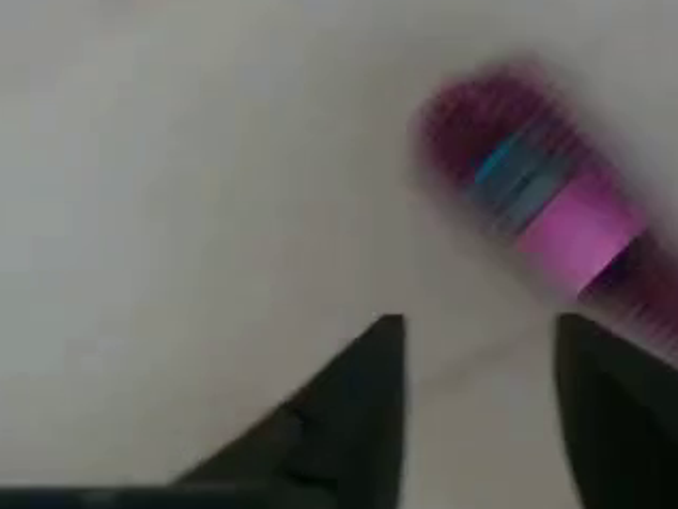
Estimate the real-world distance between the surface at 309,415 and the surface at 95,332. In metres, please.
Roughly 0.09m
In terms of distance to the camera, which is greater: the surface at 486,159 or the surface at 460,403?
The surface at 460,403
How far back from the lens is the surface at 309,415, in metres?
Roughly 0.07m
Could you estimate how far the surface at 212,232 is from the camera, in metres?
Roughly 0.14m
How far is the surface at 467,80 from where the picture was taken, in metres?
Roughly 0.13m
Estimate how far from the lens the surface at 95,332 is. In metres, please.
Roughly 0.15m
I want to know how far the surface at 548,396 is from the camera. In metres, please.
Roughly 0.15m
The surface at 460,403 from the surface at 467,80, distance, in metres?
Roughly 0.07m
